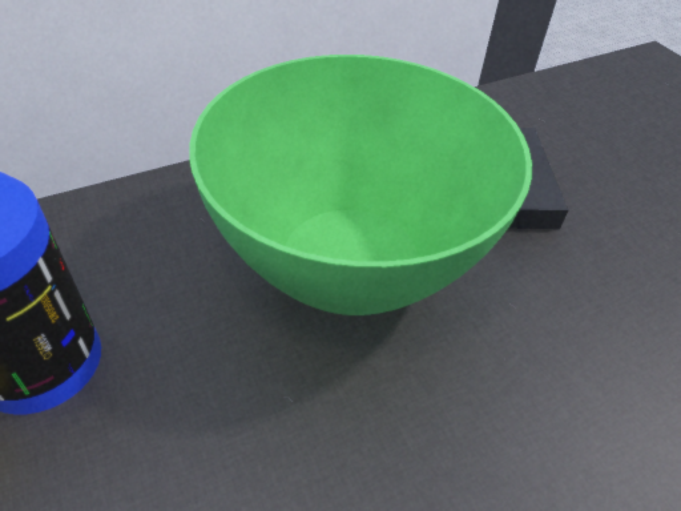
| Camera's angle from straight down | 42 degrees |
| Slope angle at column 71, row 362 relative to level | 90 degrees |
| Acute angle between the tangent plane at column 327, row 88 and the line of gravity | 15 degrees |
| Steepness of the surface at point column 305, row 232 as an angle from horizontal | 1 degree |
